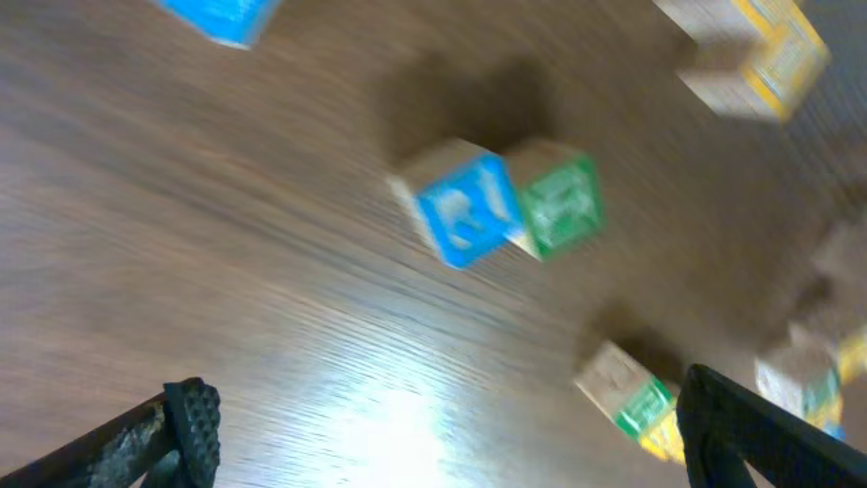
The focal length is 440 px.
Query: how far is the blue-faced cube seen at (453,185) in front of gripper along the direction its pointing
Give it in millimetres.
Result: 61
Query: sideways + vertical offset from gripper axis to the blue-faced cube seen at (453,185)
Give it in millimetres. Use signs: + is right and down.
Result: (7, -28)
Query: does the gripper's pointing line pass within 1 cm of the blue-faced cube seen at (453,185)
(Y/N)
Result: N
